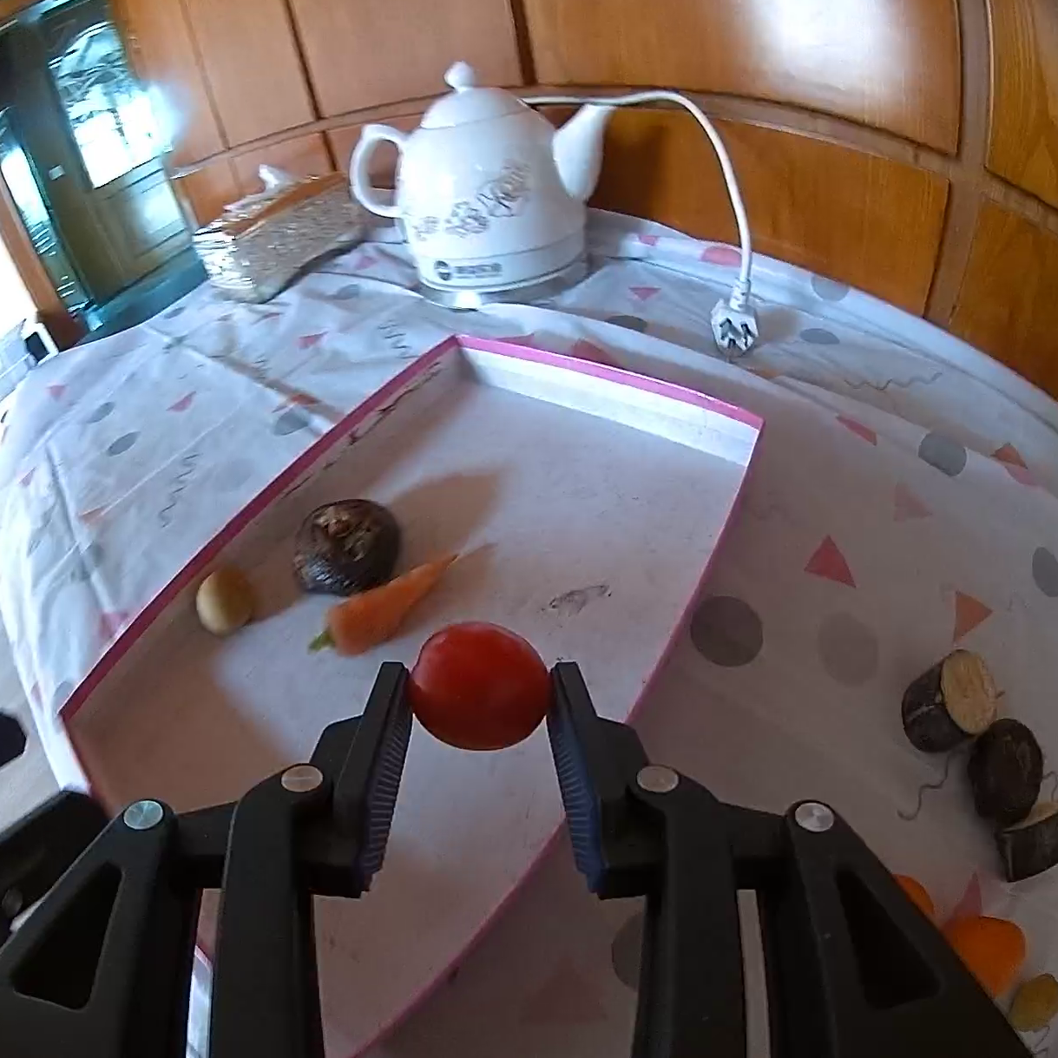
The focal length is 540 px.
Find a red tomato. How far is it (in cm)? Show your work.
Location: (482, 687)
Edge pixels: (474, 749), (488, 623)
Span in the image = sqrt((488 - 474)**2 + (749 - 623)**2) = 127 px
True span ~ 2.7 cm
Distance = focal length * true span / span in the image = 540 * 2.7 / 127 = 11.5 cm
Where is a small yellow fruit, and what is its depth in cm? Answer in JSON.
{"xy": [226, 605], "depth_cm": 21.0}
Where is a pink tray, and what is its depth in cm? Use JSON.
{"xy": [583, 488], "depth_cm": 24.1}
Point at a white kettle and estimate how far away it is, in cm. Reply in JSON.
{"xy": [491, 193], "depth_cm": 31.7}
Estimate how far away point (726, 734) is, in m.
0.163
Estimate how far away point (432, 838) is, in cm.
15.5
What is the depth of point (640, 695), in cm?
14.7
